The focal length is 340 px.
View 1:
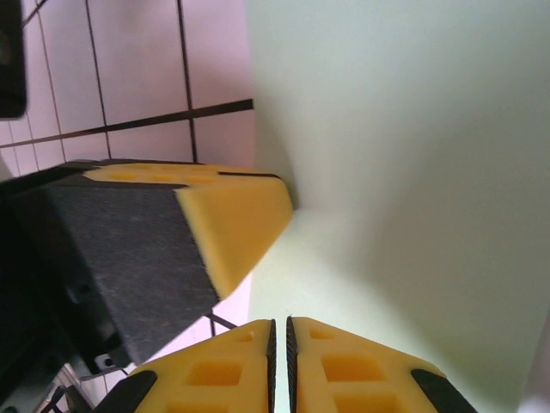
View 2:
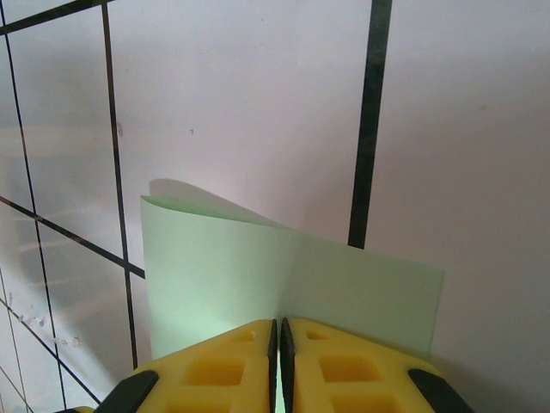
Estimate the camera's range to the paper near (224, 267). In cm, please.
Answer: 10.4 centimetres
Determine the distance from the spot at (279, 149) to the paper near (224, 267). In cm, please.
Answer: 4.2 centimetres
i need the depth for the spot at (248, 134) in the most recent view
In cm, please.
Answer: 8.8 centimetres
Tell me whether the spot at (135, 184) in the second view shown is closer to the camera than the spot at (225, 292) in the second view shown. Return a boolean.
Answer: False
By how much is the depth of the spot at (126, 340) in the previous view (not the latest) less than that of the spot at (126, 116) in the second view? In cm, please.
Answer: 2.3 centimetres
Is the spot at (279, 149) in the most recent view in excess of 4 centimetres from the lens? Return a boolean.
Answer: True
